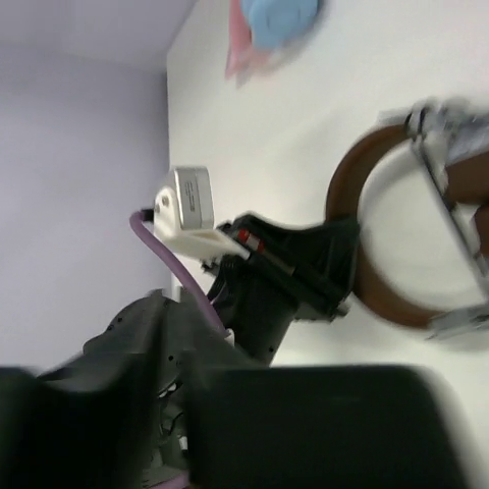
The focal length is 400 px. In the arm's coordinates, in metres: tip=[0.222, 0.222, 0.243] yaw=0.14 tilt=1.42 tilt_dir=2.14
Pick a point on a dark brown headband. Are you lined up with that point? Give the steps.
Dark brown headband: at (479, 180)
Where the gripper would land if lowered vertically: right of the picture
Error right in the picture ≈ 0.011 m (as if seen from straight overhead; perspective puts the point's pixel left of the landing spot)
Error up in the picture ≈ 0.065 m
Picture right, in the arm's axes = (cos(yaw), sin(yaw)) = (cos(0.14), sin(0.14)) = (0.990, 0.140)
Picture up, in the arm's axes = (-sin(yaw), cos(yaw)) = (-0.140, 0.990)
Move = error right * picture right + error up * picture up = 0.011 * (0.990, 0.140) + 0.065 * (-0.140, 0.990) = (0.002, 0.066) m
Goal = tip + move = (0.222, 0.222) + (0.002, 0.066) = (0.224, 0.288) m
Length of the move = sqrt(0.002^2 + 0.066^2) = 0.066 m
Lined up (within 0.02 m)? 0.066 >= 0.02, so no
